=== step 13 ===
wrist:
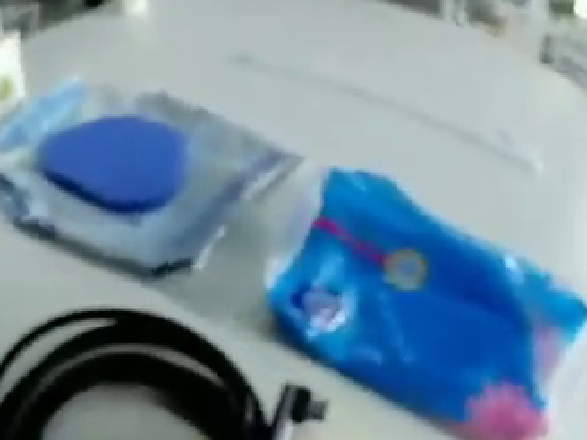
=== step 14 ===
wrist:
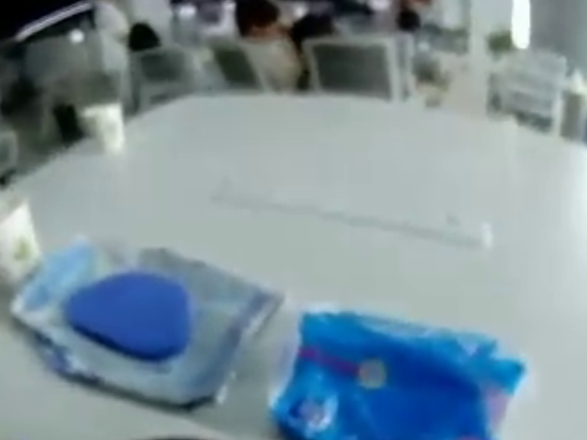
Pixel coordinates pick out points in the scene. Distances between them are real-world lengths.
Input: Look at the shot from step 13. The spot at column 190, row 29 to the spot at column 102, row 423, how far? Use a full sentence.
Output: The distance from the spot at column 190, row 29 to the spot at column 102, row 423 is 47.0 cm.
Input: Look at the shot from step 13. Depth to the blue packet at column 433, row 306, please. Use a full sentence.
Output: The z-distance from the camera to the blue packet at column 433, row 306 is 14.3 cm.
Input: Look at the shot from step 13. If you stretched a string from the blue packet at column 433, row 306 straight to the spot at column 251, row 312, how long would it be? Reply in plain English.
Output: Straight-line distance, the blue packet at column 433, row 306 to the spot at column 251, row 312: 7.5 cm.
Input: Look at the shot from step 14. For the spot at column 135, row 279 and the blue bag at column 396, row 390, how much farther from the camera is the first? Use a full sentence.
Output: Measured from the camera, the spot at column 135, row 279 sits behind the blue bag at column 396, row 390 by 9.4 cm.
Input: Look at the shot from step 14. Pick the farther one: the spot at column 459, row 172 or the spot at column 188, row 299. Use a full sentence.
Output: Seen from the camera, of the spot at column 459, row 172 and the spot at column 188, row 299 the further one is the spot at column 459, row 172.
